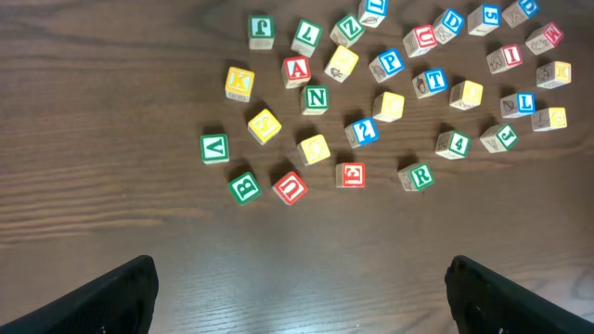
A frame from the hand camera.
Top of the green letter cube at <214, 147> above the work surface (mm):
31
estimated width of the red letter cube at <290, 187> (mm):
33
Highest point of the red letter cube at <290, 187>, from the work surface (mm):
31
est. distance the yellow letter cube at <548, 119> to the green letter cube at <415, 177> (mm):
242
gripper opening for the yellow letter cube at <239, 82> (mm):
29
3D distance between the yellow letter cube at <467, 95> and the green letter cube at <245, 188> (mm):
332
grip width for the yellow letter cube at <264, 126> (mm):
34
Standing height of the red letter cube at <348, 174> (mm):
30
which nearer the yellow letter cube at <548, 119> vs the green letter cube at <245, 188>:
green letter cube
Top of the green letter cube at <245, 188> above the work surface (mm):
30
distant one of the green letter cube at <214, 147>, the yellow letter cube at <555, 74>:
yellow letter cube
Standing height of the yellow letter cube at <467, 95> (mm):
30
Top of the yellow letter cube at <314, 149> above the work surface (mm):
31
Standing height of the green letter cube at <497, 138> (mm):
30
